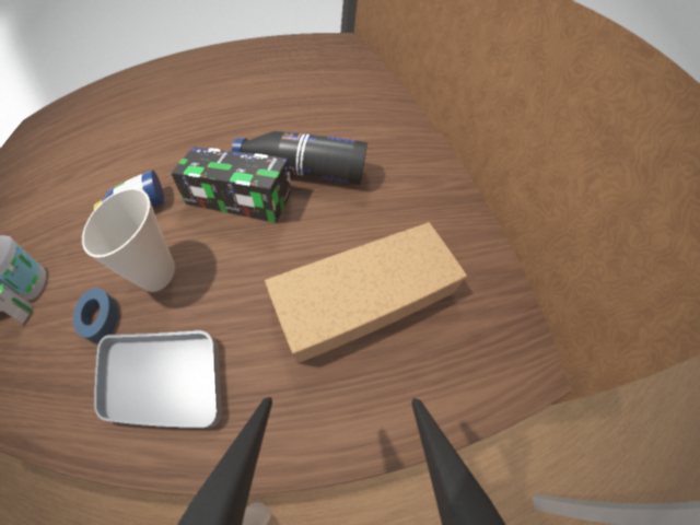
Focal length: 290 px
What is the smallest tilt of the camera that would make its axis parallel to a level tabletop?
58°

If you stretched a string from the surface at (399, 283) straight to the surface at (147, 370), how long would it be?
258 millimetres

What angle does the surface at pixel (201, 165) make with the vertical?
90°

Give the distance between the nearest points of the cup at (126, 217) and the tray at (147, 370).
51 millimetres

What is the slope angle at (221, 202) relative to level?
90°

